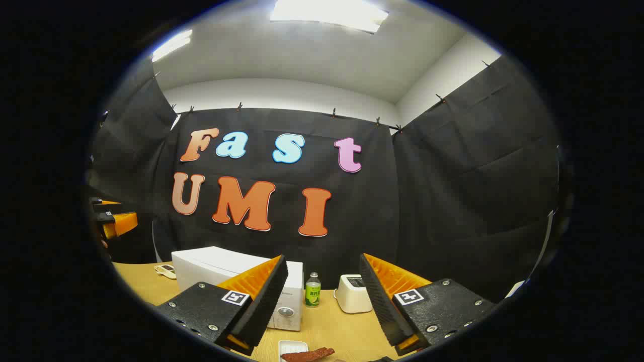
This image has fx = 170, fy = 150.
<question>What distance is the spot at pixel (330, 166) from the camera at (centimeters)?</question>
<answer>104.7 centimeters</answer>
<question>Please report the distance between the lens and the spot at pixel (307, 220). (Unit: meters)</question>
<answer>0.886 meters</answer>
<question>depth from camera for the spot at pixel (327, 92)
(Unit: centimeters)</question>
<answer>217.1 centimeters</answer>
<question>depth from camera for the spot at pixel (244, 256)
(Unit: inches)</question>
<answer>23.1 inches</answer>
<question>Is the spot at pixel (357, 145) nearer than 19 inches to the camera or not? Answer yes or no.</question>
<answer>No</answer>
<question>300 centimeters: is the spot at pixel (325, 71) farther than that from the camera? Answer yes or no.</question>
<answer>No</answer>
